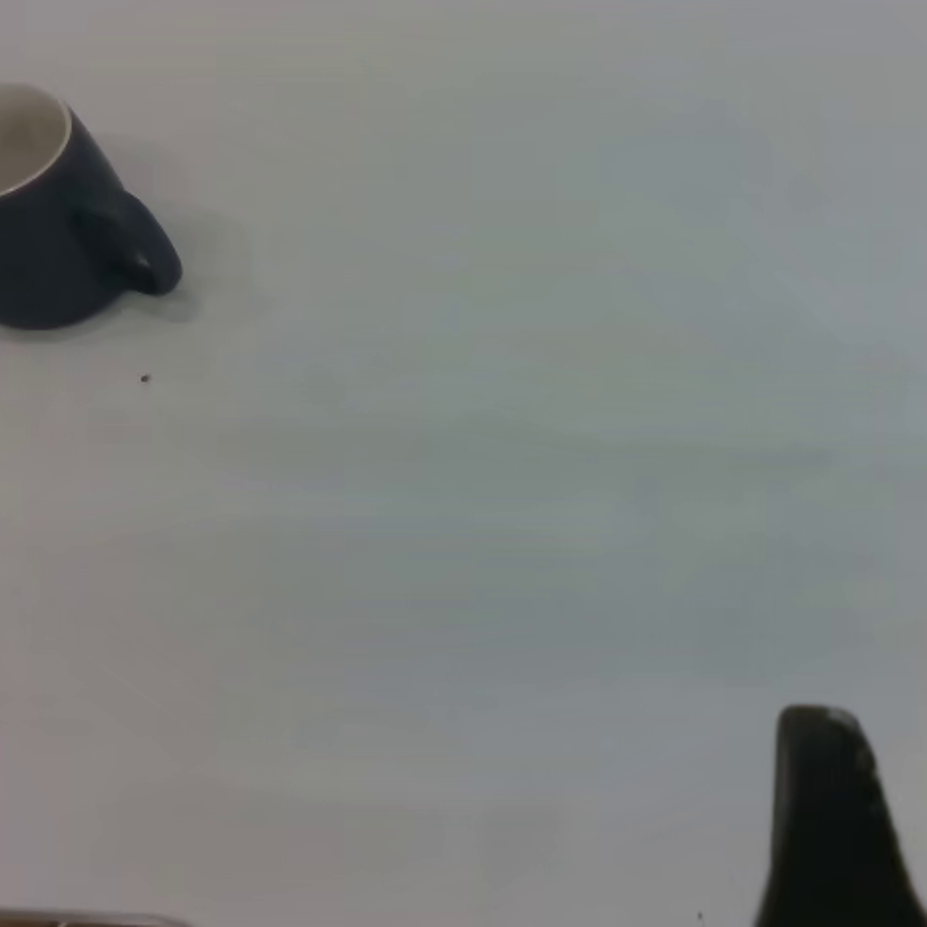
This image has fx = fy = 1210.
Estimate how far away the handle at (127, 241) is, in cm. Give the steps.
Real span ≈ 5.1 cm
Edge pixels: (102, 203), (161, 293)
Span in pixels = √((161 - 102)² + (293 - 203)²) = 108 px
Distance = focal length × real span / span in pixels = 1210 × 5.1 / 108 = 57.1 cm
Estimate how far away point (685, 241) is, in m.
0.613
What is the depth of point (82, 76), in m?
0.685
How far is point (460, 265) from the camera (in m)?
0.608
